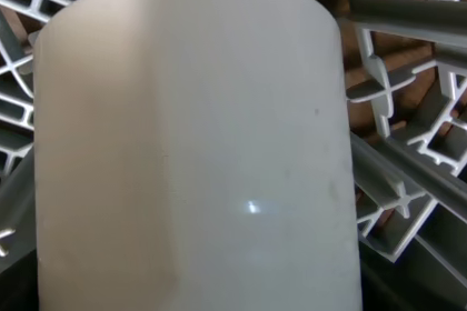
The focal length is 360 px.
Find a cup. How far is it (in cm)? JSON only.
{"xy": [190, 144], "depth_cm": 6.0}
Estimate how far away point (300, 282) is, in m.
0.061
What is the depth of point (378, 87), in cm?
17.1
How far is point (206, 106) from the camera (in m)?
0.061
